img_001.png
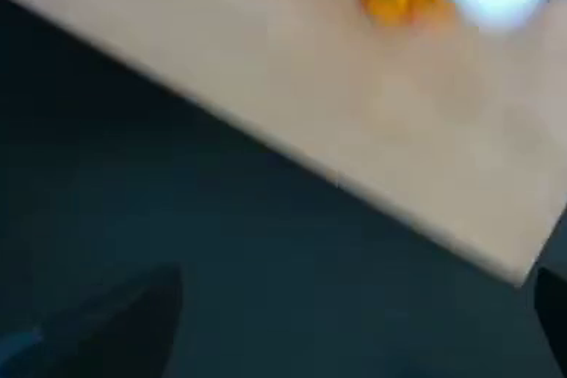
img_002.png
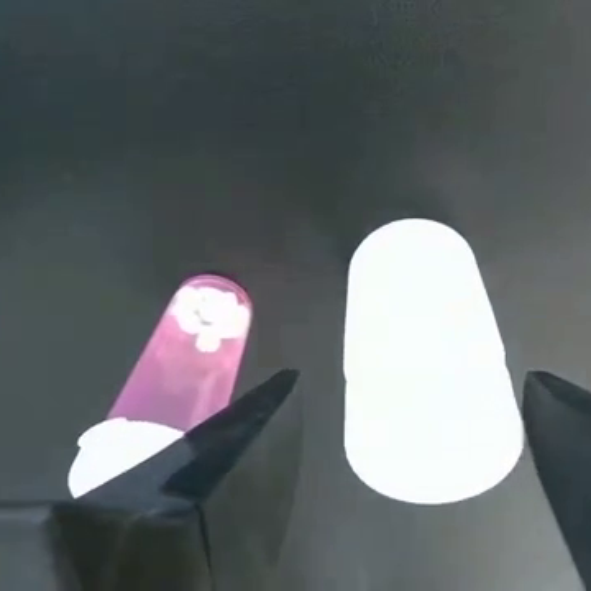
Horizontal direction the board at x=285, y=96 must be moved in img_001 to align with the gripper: right.
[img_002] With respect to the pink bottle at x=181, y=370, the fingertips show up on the right side of the frame.
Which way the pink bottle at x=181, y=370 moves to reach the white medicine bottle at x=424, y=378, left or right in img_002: right.
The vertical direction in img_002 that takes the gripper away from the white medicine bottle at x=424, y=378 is down.
